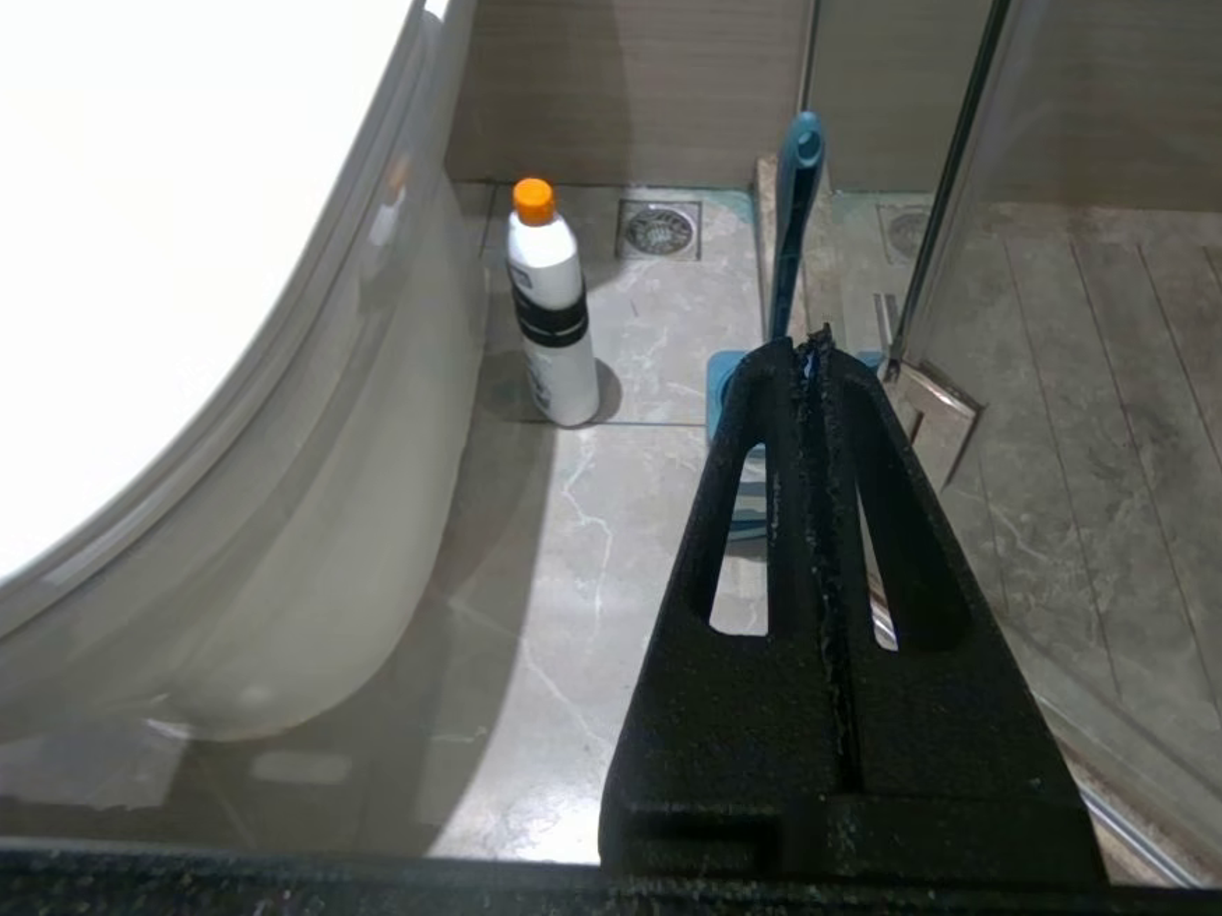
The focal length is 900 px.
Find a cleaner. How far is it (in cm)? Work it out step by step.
Location: (553, 300)
Edges: (515, 308), (585, 296)
Apparent size = sqrt((585 - 515)**2 + (308 - 296)**2) = 71 px
Real size ~ 6.1 cm
Depth = focal length * real size / apparent size = 900 * 6.1 / 71 = 77.3 cm
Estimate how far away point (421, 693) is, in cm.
73.8
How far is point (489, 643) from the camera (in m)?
0.766
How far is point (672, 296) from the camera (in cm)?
100.3
